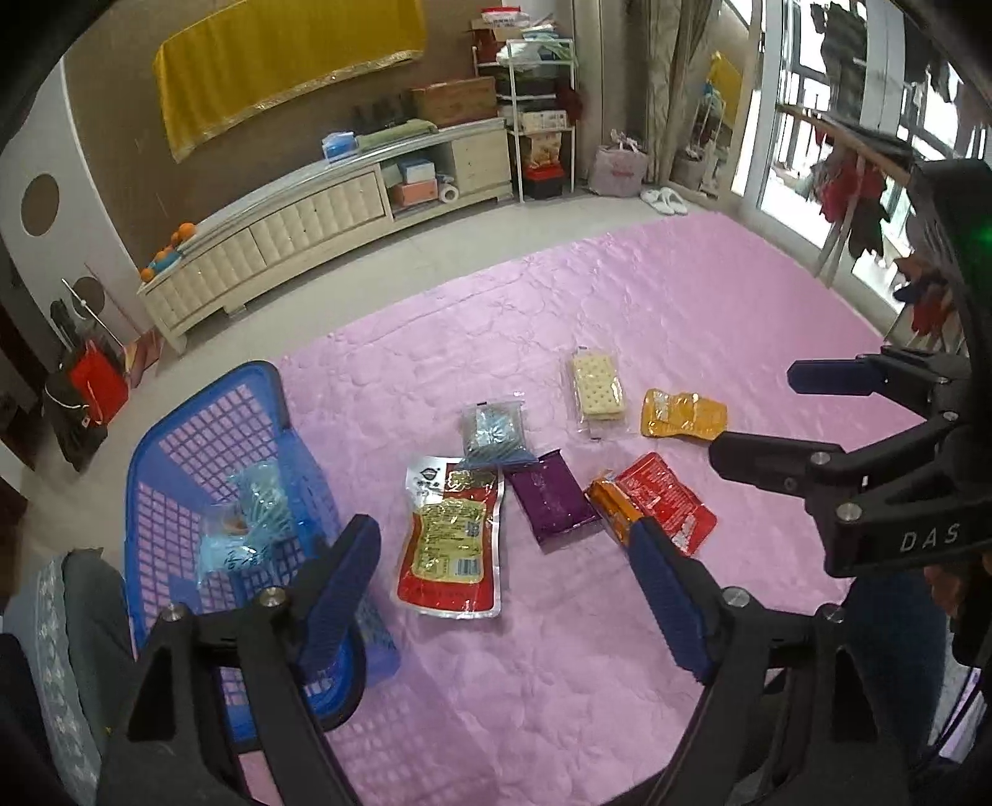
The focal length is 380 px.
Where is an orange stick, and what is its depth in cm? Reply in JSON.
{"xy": [611, 506], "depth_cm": 28.0}
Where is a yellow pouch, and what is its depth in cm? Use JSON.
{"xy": [682, 413], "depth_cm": 33.7}
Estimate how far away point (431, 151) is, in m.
1.335
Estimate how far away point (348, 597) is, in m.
0.084
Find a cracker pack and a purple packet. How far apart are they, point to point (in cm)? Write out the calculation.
Cracker pack: at (598, 387), depth ≈ 35.2 cm
Purple packet: at (551, 499), depth ≈ 30.0 cm
Gap in the image plane ≈ 10.8 cm
Depth gap = 35.2 - 30.0 = 5.2 cm
Straight-line distance = √(gap in the image plane² + depth gap²) = √(10.8² + 5.2²) = 12.0 cm
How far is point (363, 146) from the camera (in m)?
1.142
